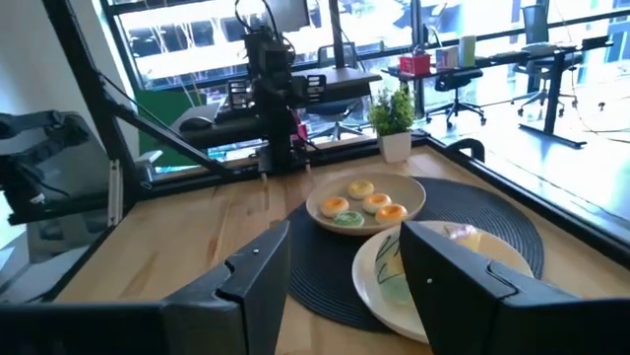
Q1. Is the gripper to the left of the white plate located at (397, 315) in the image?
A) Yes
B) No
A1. A) Yes

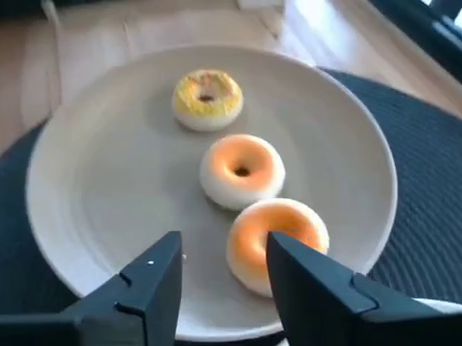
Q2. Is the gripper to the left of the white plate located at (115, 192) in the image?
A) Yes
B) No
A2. B) No

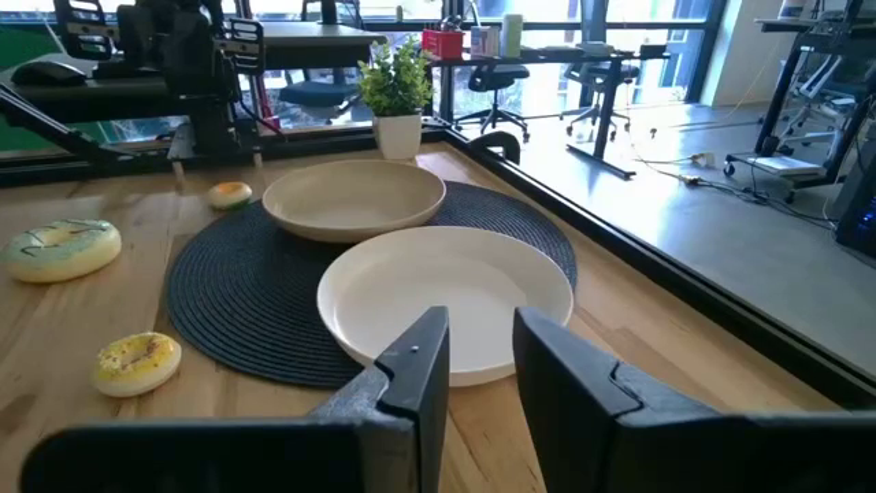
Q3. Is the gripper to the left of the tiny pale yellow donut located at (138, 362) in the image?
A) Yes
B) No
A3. B) No

